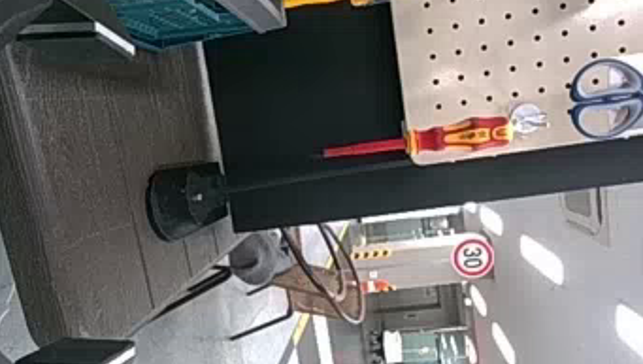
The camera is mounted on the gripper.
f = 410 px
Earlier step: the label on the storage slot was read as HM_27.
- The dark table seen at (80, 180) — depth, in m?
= 0.34
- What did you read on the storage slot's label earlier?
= The storage slot's label read HM_27.
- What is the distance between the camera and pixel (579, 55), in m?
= 0.46
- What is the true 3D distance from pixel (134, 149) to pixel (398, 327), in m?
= 5.86
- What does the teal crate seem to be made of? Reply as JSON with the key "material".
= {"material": "plastic"}
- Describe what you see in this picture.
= A sideways view shows a dark wood-look table with a teal crate and a round black base on it, a board full of holes with hand tools on it, and a bright indoor area behind with a chair and a round sign reading 30.
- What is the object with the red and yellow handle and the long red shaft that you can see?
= It is a screwdriver.
